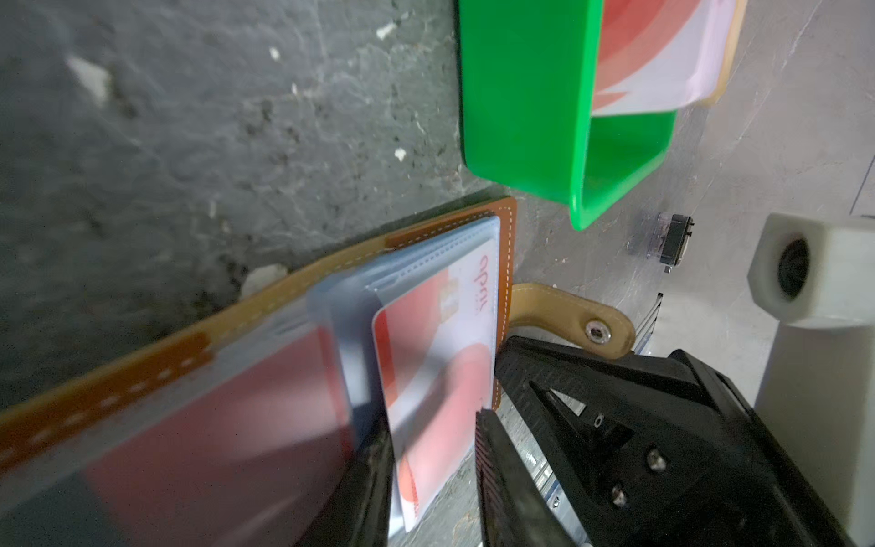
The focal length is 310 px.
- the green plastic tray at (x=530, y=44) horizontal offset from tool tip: 22 millimetres to the right
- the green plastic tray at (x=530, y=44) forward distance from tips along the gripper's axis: 18 millimetres
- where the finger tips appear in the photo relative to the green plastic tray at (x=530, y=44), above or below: below
